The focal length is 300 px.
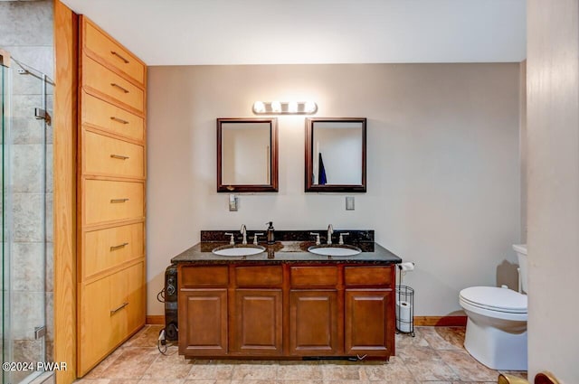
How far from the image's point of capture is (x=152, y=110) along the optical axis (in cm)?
281

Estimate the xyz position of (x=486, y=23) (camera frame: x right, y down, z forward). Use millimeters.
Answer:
(1382, -1182, 2135)

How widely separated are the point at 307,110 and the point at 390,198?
3.63 feet

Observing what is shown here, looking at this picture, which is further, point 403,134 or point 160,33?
point 403,134

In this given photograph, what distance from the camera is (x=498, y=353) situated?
7.14 ft

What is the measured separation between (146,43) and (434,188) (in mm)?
2751

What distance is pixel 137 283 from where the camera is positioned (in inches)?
106

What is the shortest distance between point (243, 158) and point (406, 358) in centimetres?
208

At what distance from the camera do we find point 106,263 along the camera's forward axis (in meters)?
2.26

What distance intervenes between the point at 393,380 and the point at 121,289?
84.2 inches

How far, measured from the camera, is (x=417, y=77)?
2.78 metres

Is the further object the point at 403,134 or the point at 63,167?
the point at 403,134

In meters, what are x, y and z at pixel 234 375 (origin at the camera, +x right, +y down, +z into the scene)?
(-0.38, 1.26, 2.09)

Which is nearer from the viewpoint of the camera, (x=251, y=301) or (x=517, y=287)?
(x=251, y=301)

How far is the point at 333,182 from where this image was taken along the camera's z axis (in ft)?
9.07

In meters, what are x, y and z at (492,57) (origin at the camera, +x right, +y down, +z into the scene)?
(1.78, -1.18, 2.66)

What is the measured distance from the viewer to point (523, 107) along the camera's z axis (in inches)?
108

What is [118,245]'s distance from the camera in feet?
7.86

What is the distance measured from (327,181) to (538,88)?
82.1 inches

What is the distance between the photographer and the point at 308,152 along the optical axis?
2752mm

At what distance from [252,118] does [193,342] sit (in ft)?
6.18
